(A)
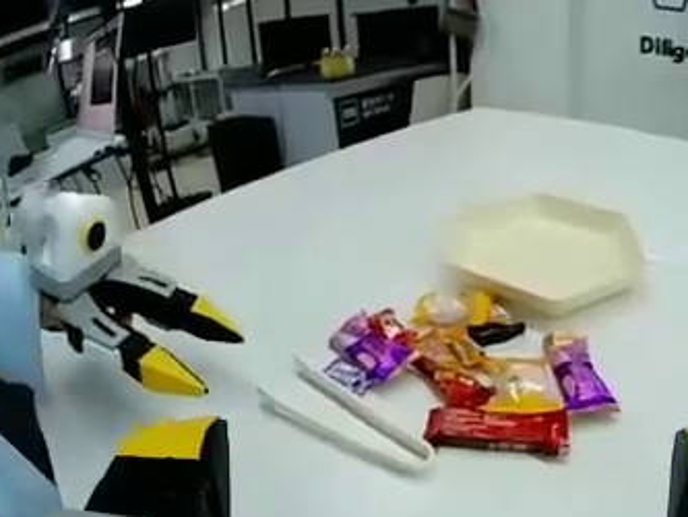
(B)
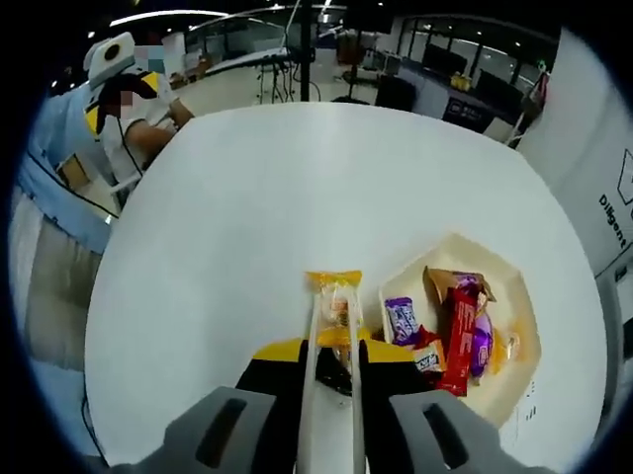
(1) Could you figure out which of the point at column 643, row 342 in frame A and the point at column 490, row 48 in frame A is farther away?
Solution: point at column 490, row 48 in frame A
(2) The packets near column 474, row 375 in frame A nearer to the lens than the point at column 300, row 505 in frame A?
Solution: no
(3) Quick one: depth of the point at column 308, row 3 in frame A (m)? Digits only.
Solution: 4.27
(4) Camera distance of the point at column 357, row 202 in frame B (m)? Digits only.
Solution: 0.25
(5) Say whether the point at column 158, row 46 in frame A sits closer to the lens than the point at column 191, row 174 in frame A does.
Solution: yes
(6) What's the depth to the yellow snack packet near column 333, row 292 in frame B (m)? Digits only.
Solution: 0.16
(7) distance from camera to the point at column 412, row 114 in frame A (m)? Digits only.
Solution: 2.50
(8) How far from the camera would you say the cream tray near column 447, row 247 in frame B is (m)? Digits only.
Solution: 0.20
